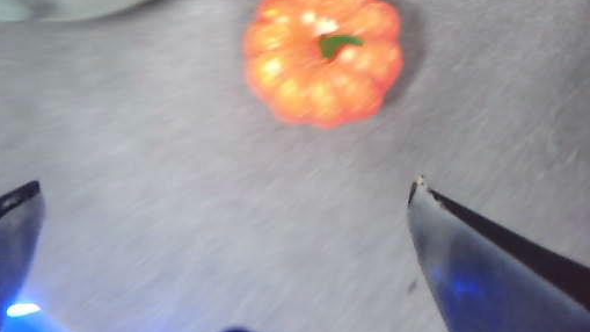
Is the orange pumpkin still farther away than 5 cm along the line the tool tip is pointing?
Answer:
yep
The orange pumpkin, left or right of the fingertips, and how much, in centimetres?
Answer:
4.8 to the right
